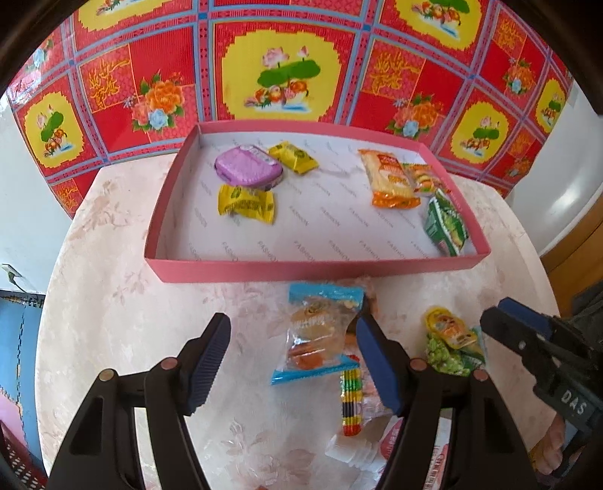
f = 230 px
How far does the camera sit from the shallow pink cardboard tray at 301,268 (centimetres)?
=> 13.8 centimetres
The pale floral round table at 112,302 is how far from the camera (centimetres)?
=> 12.9 centimetres
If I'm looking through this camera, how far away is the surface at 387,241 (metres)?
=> 0.184 metres
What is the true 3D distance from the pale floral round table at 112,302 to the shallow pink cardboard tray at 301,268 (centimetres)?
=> 13.9 centimetres
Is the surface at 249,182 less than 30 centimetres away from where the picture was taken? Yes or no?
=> yes
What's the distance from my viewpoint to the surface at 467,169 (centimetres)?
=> 28.2 centimetres
